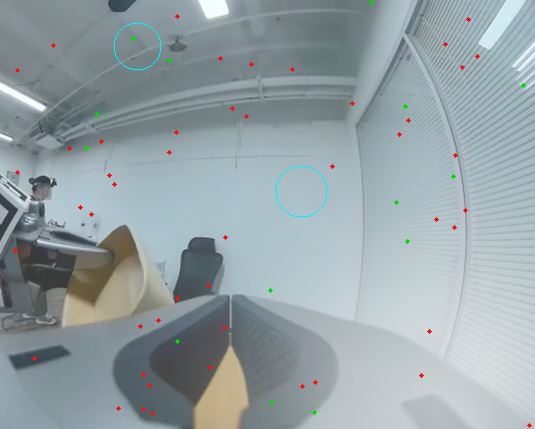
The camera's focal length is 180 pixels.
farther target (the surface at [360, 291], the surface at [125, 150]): The surface at [125, 150].
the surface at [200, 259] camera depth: 6 ft.
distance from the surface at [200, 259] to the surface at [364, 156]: 7 ft.
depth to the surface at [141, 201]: 7 ft.
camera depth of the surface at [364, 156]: 6 ft.
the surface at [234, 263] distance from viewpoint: 7 ft.
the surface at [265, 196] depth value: 7 ft.
